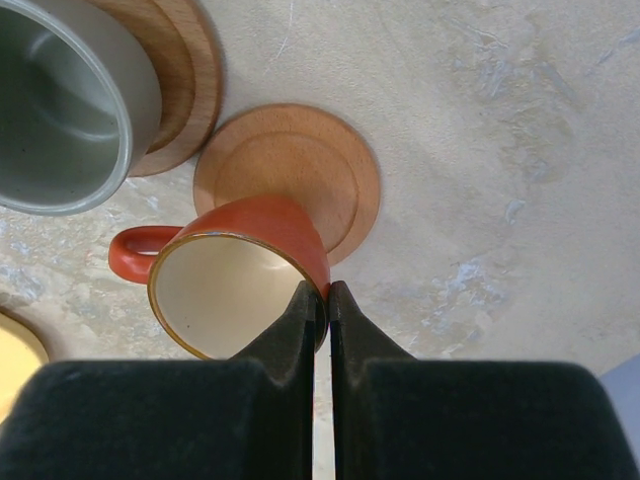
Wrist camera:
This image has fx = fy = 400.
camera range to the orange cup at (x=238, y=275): 17.5 cm.
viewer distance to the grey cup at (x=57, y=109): 16.0 cm.
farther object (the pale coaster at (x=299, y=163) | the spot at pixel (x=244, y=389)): The pale coaster at (x=299, y=163).
